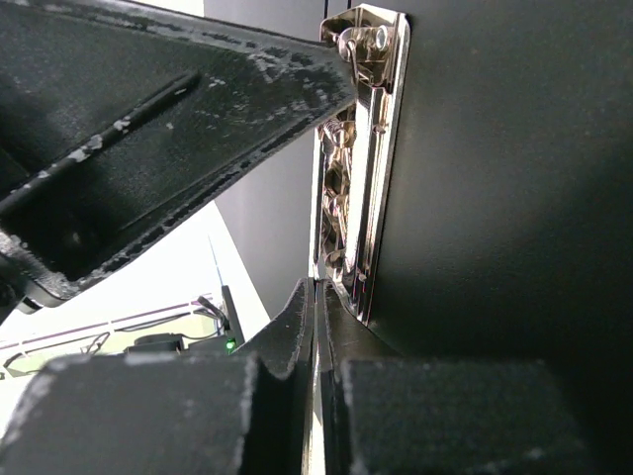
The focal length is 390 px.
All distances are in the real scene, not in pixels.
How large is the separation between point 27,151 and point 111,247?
0.087 ft

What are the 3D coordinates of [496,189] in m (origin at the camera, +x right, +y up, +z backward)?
(0.036, 0.008, -0.075)

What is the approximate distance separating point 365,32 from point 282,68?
0.088 feet

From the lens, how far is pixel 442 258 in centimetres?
9.4

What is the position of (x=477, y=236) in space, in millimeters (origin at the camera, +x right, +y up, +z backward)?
(35, -1, -82)

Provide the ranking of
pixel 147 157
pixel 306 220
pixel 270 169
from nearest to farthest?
pixel 147 157, pixel 306 220, pixel 270 169

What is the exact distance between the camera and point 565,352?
6.8 cm

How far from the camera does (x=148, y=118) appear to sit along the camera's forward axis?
85 millimetres

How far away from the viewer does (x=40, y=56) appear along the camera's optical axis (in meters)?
0.078

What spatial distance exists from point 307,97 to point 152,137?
36mm

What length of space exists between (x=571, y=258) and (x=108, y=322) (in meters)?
0.892

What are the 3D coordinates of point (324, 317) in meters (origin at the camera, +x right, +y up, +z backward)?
(0.003, -0.022, -0.100)

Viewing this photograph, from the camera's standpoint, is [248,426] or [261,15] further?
[261,15]

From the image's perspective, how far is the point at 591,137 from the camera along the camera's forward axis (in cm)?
5.7

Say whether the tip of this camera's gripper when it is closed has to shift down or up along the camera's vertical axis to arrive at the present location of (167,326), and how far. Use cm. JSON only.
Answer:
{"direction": "down", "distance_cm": 18.4}

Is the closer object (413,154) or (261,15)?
(413,154)

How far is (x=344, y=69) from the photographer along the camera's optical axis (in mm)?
90

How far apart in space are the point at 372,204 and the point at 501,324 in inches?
1.96

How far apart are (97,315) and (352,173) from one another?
84.5 cm

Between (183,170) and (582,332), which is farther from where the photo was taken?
(183,170)

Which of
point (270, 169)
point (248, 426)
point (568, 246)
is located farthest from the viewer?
point (270, 169)

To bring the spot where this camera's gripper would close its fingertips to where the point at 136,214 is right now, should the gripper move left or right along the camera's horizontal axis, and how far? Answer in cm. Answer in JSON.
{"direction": "left", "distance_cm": 4.2}

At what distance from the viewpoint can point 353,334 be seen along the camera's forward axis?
0.287 ft

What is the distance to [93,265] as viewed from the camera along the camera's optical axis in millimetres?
89

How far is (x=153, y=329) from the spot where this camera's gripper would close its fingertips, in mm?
769

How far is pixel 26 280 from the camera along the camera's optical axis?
0.085 metres

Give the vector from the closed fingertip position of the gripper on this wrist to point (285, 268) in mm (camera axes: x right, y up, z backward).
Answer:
(-17, -6, -90)
